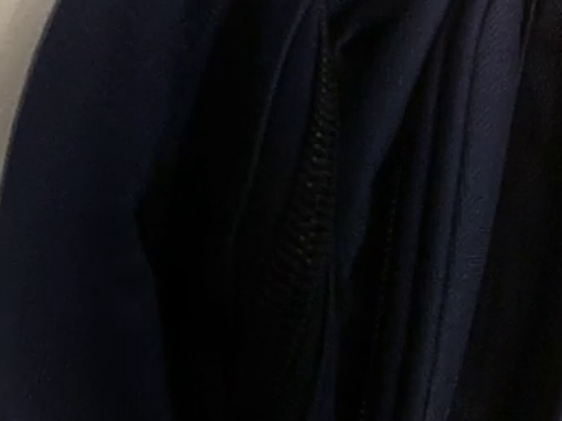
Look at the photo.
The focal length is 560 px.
Input: Tell me how far into the scene the surface at (25, 53) sits, measured from the camera.
Output: 10.8 centimetres or so.
Input: Along the viewing direction, how far away is the surface at (412, 125)?
Output: It's 10.0 centimetres away.
Input: Given 18 centimetres, is the surface at (123, 184) nearer the camera than that? Answer yes or no.
Output: yes
Input: distance camera the surface at (466, 123)
Output: Close to 9.8 centimetres.
